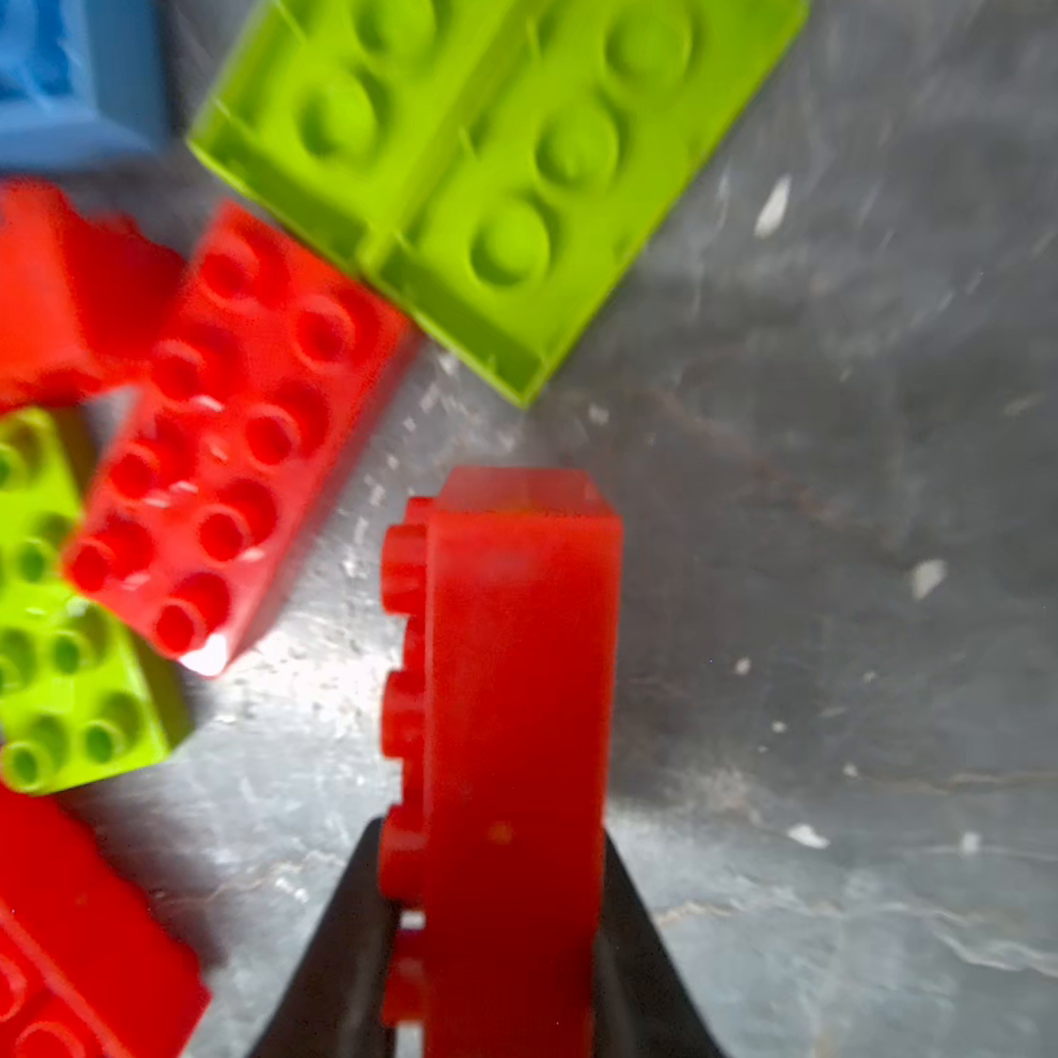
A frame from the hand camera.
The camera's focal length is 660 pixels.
**Question:** How much does the red lego seen at column 275, row 367 measure along its longest side? A rough figure will do. Use a full sentence.
**Answer:** A ruler laid along the red lego seen at column 275, row 367 would read about 6 centimeters.

**Question:** Do you know how wide the red lego seen at column 275, row 367 is? A rough figure will do. Use a full sentence.
**Answer:** The physical width of the red lego seen at column 275, row 367 comes out to 3 centimeters.

**Question:** depth from camera for the red lego seen at column 275, row 367
A rough figure will do. Use a full sentence.
**Answer:** The depth of the red lego seen at column 275, row 367 is 10 centimeters.

**Question:** Depth reading at the green brick seen at column 79, row 693? A rough figure will do. Use a full sentence.
**Answer:** The green brick seen at column 79, row 693 sits 12 centimeters from the camera.

